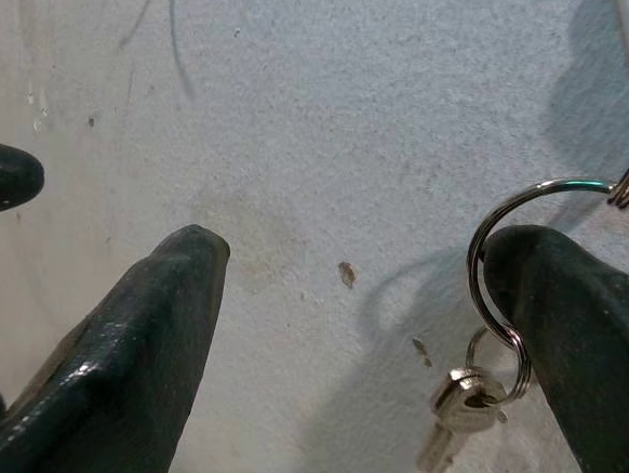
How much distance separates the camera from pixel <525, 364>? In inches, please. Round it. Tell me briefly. It's about 4in away.
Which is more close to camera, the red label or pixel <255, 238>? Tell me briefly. I can't tell, because I don't see any red label.
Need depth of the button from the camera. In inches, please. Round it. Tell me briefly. This image doesn't seem to have a button in it.
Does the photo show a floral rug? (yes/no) No
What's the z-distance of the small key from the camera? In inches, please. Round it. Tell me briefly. About 5in.
